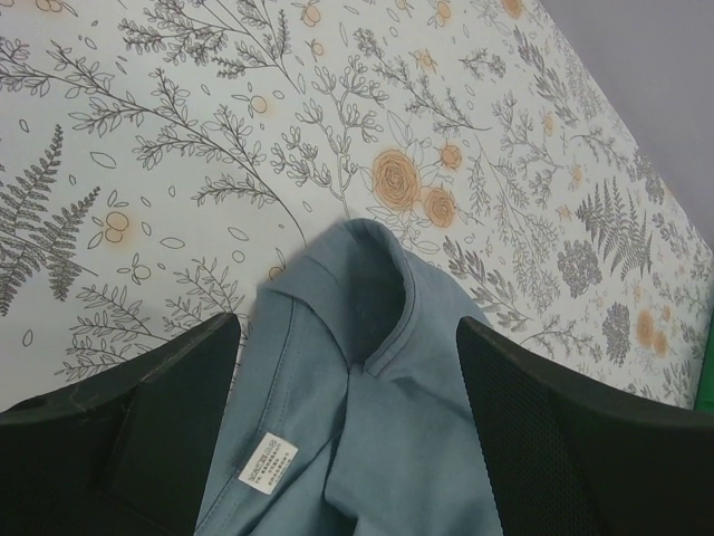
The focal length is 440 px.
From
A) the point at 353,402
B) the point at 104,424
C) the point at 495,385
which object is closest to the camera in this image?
the point at 104,424

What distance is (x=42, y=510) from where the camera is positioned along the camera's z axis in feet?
0.20

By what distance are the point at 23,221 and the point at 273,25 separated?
0.16 metres

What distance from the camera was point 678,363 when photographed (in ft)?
1.65

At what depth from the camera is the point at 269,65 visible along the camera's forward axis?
0.765 feet

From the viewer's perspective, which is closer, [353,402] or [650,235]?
[353,402]

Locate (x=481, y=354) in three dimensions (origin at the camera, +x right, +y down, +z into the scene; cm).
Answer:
(3.7, 2.3, 12.1)

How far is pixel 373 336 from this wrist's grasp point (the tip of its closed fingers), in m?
0.11

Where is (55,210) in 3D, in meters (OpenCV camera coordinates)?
(-0.120, -0.025, 0.177)

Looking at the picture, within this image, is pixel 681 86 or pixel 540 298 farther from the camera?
pixel 681 86

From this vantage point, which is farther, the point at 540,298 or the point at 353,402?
the point at 540,298

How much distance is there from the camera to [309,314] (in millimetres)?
233

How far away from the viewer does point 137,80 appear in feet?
0.65

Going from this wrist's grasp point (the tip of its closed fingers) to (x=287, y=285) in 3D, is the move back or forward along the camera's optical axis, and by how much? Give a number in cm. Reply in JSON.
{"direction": "forward", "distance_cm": 7.5}

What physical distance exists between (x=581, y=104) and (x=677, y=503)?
0.44 m

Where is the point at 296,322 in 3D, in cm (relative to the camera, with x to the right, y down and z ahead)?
(-2.7, 2.6, 22.8)

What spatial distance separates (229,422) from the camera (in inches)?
8.22

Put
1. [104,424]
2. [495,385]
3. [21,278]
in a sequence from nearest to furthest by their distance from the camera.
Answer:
[104,424], [495,385], [21,278]

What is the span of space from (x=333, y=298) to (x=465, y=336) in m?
0.11

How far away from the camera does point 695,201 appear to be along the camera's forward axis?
53.1 centimetres

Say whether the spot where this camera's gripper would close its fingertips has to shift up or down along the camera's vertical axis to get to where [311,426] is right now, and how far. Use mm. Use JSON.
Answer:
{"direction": "down", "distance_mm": 64}

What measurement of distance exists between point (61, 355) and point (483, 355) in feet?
0.54

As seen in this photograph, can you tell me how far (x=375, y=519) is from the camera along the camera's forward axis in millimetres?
244

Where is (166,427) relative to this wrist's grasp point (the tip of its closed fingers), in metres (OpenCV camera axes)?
(-0.038, 0.015, -0.056)

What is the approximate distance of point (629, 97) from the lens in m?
0.45

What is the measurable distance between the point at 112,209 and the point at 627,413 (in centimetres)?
19.6

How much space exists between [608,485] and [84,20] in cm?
23.9
